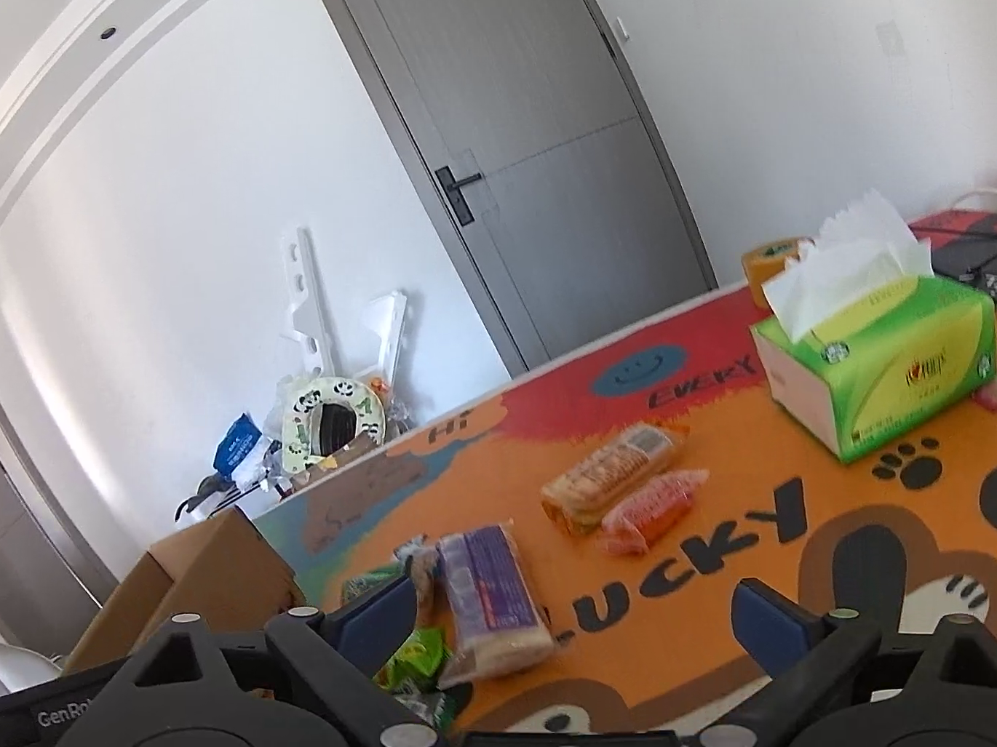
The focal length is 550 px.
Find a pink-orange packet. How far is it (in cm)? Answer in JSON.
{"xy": [645, 516], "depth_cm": 29.0}
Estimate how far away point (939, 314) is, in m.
0.242
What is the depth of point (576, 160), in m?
1.742
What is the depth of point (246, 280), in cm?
174.8
